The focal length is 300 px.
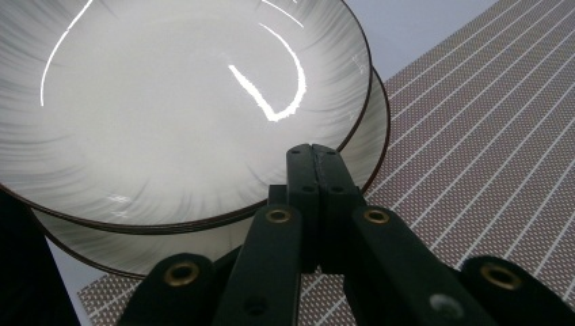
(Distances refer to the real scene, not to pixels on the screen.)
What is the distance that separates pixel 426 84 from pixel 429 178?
0.078 m

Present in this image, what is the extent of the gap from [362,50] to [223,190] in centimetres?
11.4

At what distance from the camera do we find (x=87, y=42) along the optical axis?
0.205 meters

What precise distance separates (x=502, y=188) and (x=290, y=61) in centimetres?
14.8

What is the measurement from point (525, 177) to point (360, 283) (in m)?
0.150

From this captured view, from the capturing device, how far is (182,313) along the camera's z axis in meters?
0.048

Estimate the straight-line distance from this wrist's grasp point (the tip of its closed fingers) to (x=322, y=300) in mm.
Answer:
55

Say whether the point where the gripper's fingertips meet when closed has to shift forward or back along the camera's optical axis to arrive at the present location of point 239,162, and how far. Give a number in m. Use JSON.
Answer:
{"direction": "forward", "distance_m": 0.050}

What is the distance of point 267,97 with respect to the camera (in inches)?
7.42

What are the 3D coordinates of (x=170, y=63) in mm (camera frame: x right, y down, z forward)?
(-80, -68, 200)

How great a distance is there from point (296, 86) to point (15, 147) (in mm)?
155

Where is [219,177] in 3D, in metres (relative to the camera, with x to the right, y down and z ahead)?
(-0.036, 0.008, 0.154)

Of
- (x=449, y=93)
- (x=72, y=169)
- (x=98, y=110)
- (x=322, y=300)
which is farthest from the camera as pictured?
(x=449, y=93)

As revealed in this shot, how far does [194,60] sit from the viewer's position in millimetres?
202

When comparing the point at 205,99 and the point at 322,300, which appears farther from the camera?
the point at 205,99

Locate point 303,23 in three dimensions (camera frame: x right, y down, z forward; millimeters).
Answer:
(11, -97, 206)

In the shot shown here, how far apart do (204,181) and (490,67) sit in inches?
8.56

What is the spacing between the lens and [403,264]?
0.183 feet

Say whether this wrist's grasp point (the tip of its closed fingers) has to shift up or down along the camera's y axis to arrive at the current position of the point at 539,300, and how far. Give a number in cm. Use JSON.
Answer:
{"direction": "down", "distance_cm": 1.7}

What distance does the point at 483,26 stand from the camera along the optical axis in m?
0.245

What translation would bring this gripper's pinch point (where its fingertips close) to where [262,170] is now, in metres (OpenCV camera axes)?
(-0.022, -0.002, 0.047)

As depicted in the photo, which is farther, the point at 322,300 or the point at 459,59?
the point at 459,59

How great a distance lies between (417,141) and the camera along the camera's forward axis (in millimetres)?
176

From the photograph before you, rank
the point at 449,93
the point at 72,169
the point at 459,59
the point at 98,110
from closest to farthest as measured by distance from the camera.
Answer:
the point at 72,169 → the point at 98,110 → the point at 449,93 → the point at 459,59

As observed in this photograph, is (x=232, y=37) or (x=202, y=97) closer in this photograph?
(x=202, y=97)

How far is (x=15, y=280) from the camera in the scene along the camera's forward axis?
0.211 metres

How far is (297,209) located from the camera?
79 mm
